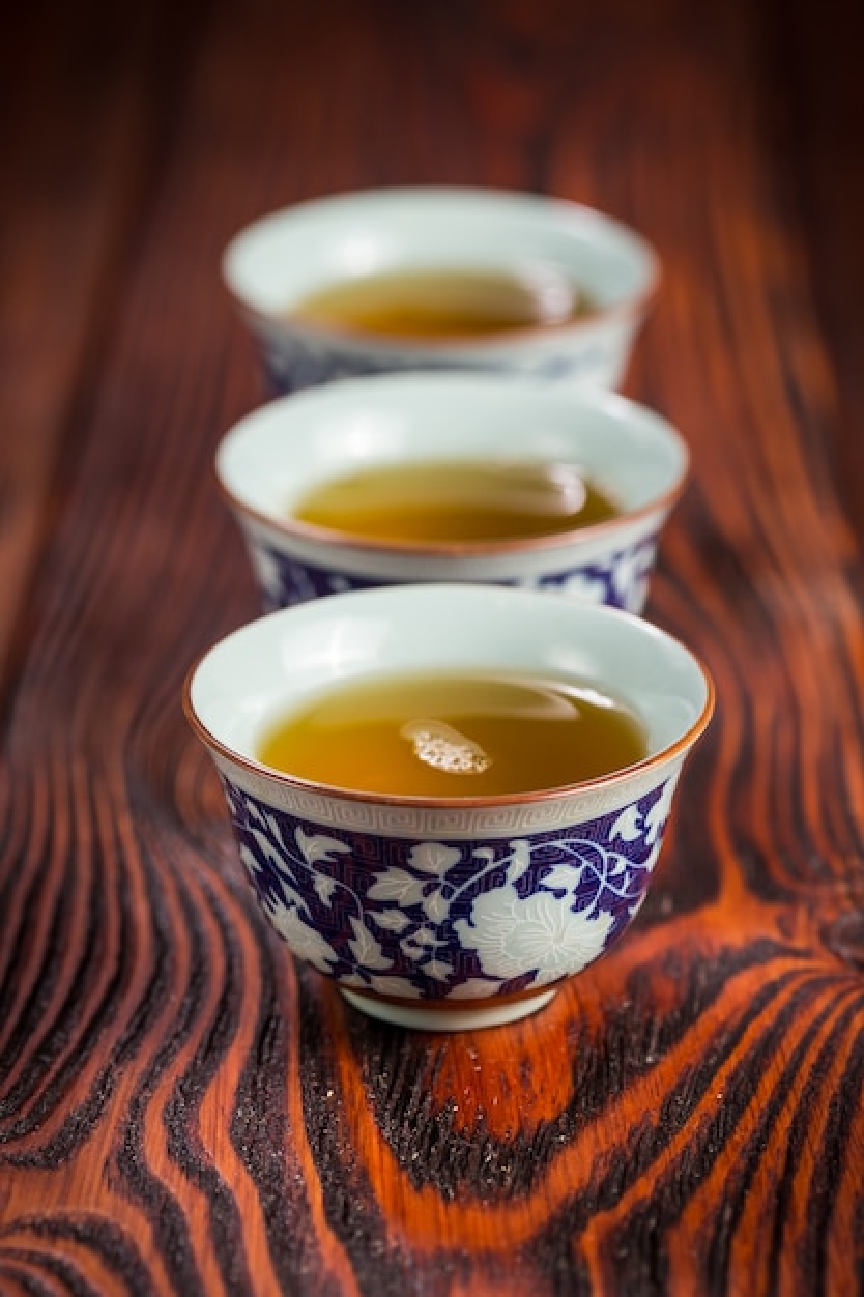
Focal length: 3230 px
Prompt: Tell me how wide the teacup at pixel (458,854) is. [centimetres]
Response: The span of the teacup at pixel (458,854) from edge to edge is 6.5 centimetres.

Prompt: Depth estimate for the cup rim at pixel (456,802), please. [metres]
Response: The range from the camera to the cup rim at pixel (456,802) is 0.447 metres.

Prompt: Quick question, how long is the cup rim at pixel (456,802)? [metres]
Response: The longest side of the cup rim at pixel (456,802) is approximately 0.074 metres.

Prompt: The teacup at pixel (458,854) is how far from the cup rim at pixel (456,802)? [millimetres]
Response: Going straight from the cup rim at pixel (456,802) to the teacup at pixel (458,854) covers 10 millimetres.

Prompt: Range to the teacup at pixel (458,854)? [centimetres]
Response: Along the camera's viewing axis, the teacup at pixel (458,854) is 45.4 centimetres out.

